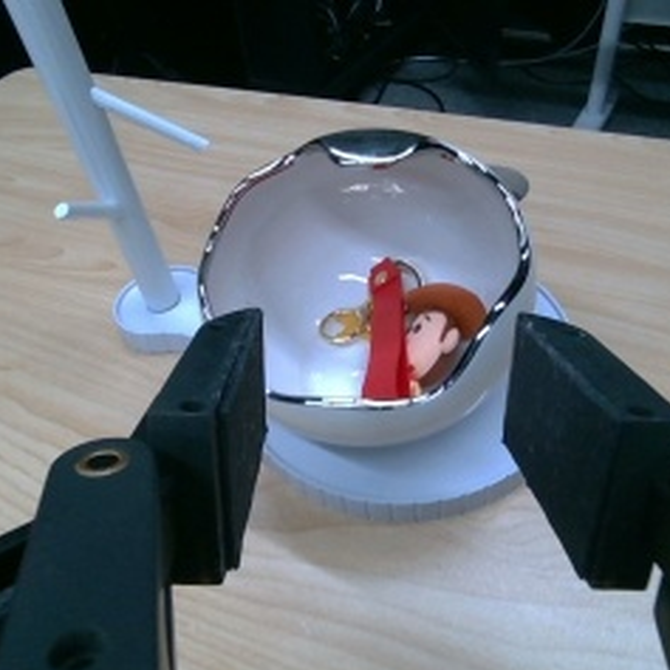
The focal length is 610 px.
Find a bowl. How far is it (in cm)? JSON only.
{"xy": [377, 199], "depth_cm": 29.5}
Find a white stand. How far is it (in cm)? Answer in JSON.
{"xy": [156, 312], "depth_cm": 34.7}
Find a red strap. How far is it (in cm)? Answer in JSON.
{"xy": [385, 374], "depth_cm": 24.9}
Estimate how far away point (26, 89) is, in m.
0.620
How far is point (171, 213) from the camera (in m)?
0.435
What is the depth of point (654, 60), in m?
1.851
